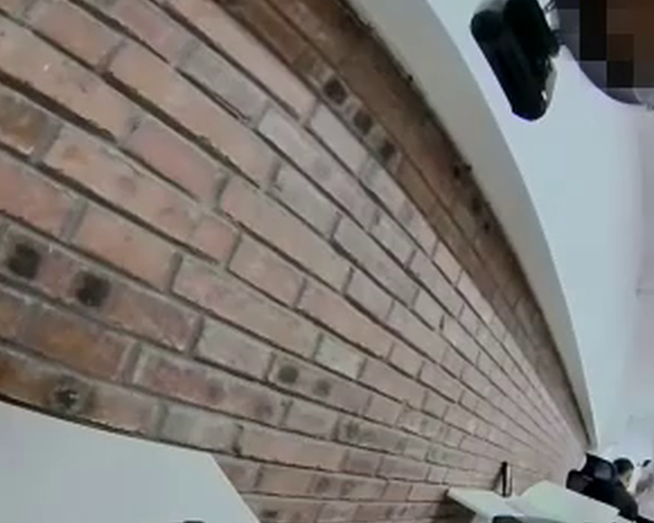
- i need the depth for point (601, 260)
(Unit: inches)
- approx. 46.5 inches
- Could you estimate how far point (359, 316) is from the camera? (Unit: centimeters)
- approx. 57.6 centimeters
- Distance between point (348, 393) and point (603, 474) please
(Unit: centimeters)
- approx. 240.1 centimeters
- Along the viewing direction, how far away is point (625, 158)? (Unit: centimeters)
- approx. 145.7 centimeters
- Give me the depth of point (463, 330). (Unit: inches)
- approx. 31.3 inches
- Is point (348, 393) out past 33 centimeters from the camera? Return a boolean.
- true
